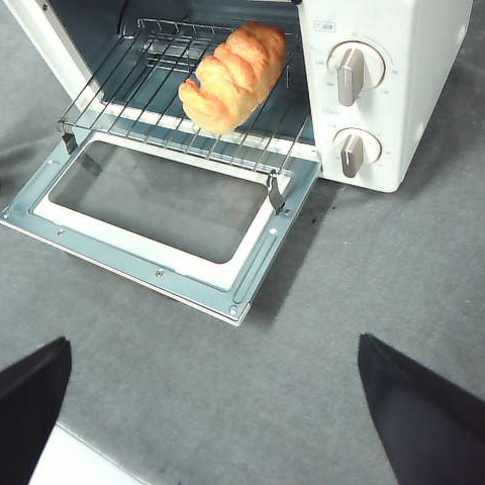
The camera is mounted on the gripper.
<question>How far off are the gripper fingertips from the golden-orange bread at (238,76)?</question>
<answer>29.5 cm</answer>
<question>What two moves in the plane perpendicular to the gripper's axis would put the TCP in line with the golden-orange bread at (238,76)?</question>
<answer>right by 2.0 cm; up by 6.3 cm</answer>
